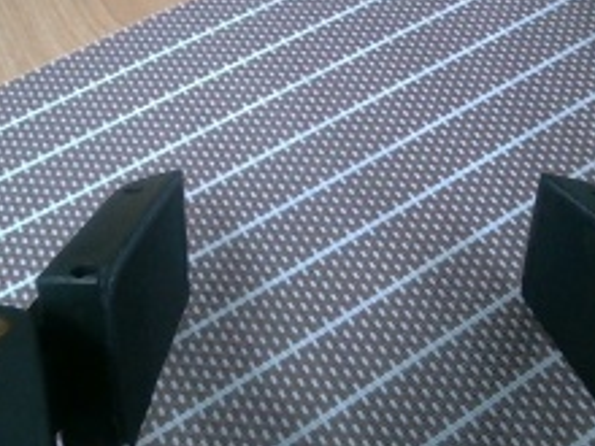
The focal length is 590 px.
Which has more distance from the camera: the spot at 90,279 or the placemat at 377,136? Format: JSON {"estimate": "placemat at 377,136"}
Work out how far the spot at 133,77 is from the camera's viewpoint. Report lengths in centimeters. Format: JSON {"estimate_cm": 13.7}
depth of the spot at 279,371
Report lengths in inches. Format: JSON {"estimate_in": 4.2}
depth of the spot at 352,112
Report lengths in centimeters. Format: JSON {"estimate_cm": 13.0}
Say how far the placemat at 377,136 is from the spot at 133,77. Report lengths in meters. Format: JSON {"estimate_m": 0.059}
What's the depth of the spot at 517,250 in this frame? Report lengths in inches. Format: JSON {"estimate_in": 4.5}
